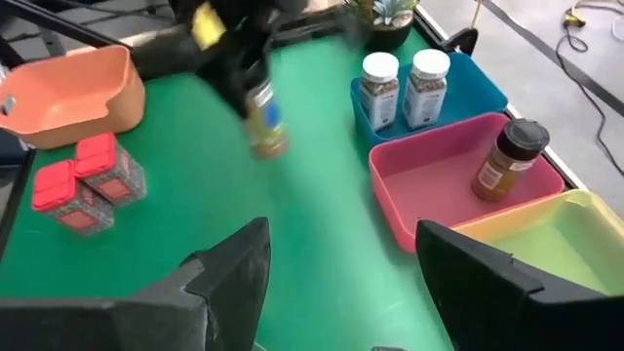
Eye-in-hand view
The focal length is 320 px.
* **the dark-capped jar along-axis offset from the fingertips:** 0.233 m
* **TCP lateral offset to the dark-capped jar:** right: 0.196 m
